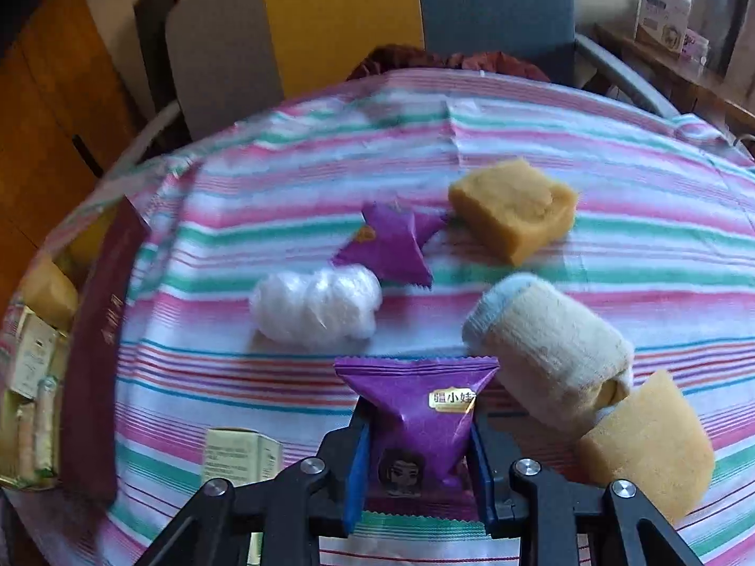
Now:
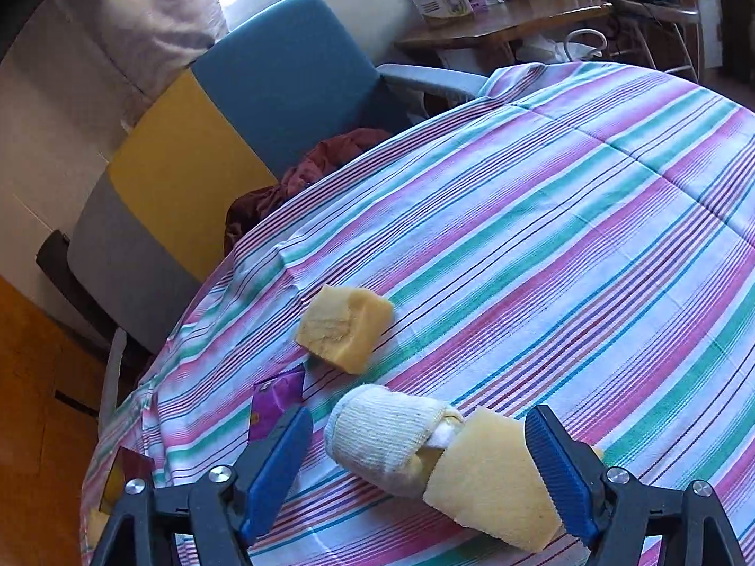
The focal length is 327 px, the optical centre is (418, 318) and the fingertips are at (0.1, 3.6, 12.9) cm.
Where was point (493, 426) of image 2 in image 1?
[673, 392]
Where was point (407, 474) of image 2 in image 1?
[590, 399]
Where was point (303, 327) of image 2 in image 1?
[475, 179]
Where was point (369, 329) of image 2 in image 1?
[555, 230]
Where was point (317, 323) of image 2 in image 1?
[502, 185]
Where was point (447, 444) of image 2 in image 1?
[630, 389]
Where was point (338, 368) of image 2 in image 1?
[495, 245]
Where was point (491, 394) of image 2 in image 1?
[638, 364]
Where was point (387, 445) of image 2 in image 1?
[582, 355]
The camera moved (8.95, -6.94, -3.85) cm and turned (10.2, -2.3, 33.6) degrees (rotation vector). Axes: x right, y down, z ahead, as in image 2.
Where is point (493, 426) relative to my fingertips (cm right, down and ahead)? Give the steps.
Match in image 1: (673, 392)
Lens distortion: too large to triangulate
Depth ~ 14.4 cm
Right of the camera ~ 3.5 cm
Down from the camera ~ 5.1 cm
Offset = (right, down, depth) - fingertips = (3.5, 5.1, 14.4) - (0.1, 3.6, 12.9) = (3.4, 1.5, 1.5) cm
Between the fingers? maybe
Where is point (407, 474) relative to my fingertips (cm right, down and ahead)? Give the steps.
Match in image 1: (590, 399)
Lens distortion: too large to triangulate
Depth ~ 14.7 cm
Right of the camera ~ -0.5 cm
Down from the camera ~ 7.6 cm
Offset = (right, down, depth) - fingertips = (-0.5, 7.6, 14.7) - (0.1, 3.6, 12.9) = (-0.6, 4.0, 1.8) cm
Between the fingers? no
